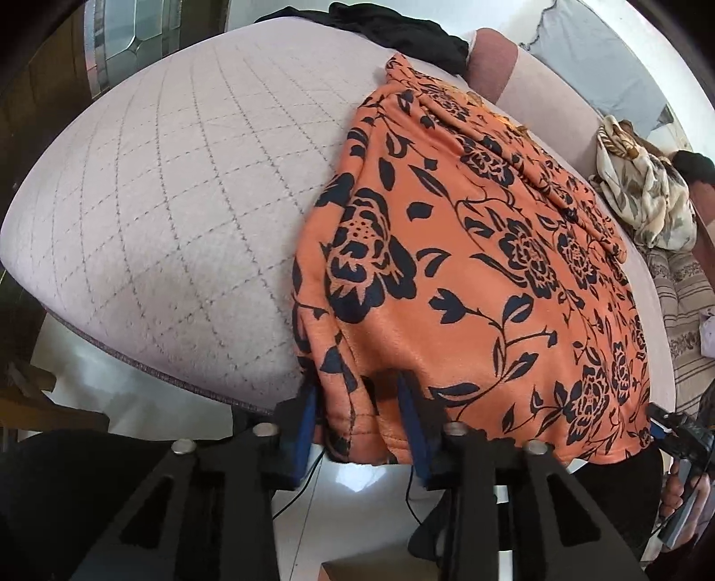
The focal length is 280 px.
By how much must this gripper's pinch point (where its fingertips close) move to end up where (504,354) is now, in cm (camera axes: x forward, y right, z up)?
(0.8, 8.4, 0.8)

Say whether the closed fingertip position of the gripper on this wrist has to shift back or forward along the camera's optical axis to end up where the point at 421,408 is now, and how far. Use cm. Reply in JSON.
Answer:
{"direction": "back", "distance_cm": 4.2}

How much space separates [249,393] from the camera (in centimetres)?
11.6

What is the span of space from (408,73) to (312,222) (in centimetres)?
32.8

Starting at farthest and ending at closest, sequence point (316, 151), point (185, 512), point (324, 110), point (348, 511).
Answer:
point (348, 511) > point (324, 110) > point (316, 151) > point (185, 512)

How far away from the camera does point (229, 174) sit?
5.34 inches

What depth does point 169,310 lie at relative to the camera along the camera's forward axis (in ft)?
0.35

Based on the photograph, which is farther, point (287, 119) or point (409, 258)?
point (287, 119)

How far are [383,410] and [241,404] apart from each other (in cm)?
6.6

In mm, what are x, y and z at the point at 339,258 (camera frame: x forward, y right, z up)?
(120, -7, 22)

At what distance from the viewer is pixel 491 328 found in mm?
140

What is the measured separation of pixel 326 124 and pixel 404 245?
0.414 feet

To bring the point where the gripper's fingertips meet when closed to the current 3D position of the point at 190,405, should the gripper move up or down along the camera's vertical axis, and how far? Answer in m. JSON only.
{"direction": "down", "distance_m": 0.148}

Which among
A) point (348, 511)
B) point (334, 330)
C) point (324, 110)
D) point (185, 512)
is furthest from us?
point (348, 511)

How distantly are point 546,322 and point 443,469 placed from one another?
0.15 m

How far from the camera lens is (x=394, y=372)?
0.12 meters

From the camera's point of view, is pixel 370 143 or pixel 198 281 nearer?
pixel 198 281

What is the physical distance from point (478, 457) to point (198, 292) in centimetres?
12.9

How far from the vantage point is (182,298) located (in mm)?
111

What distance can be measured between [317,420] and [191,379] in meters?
0.06

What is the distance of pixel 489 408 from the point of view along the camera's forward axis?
133mm

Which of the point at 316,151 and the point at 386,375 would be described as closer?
the point at 386,375

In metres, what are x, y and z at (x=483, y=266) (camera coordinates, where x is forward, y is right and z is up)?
(0.152, 0.077, 0.024)

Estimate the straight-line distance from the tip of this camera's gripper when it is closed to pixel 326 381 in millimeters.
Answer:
30

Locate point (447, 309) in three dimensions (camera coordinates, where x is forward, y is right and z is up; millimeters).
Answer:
(135, 46, -2)

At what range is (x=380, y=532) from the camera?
42.8cm

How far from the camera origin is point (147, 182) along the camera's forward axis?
4.72 inches
